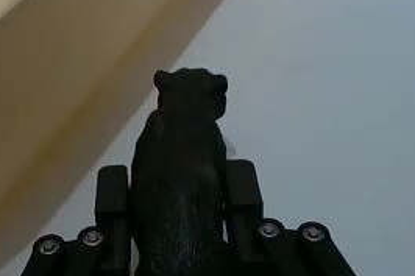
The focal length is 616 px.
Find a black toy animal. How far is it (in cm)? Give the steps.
Position in the image: (180, 142)
Edges: (131, 191), (224, 188)
Span in pixels = √((224 - 131)² + (191 - 188)²) = 93 px
Real span ≈ 2.4 cm
Depth = focal length · real span / span in pixels = 616 · 2.4 / 93 = 15.9 cm
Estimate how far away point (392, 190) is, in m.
0.207
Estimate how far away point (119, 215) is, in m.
0.154
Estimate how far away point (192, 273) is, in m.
0.142
